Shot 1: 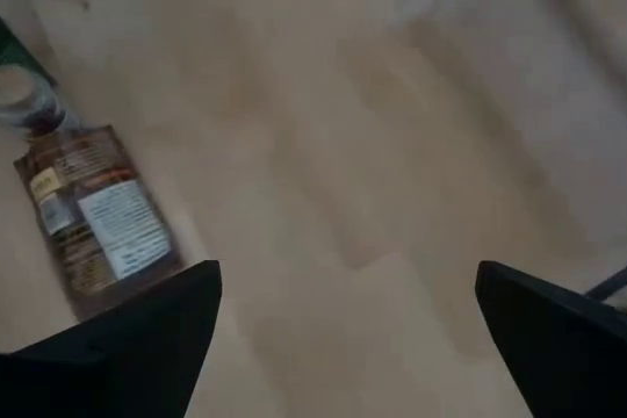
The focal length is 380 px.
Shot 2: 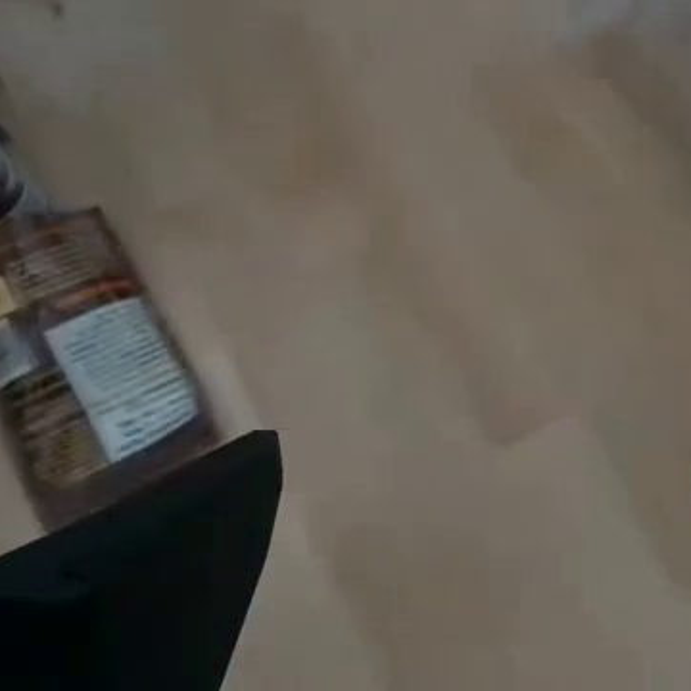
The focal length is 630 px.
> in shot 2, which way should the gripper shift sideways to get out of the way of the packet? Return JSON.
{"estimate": "right"}
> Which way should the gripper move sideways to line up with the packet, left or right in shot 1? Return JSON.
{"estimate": "left"}
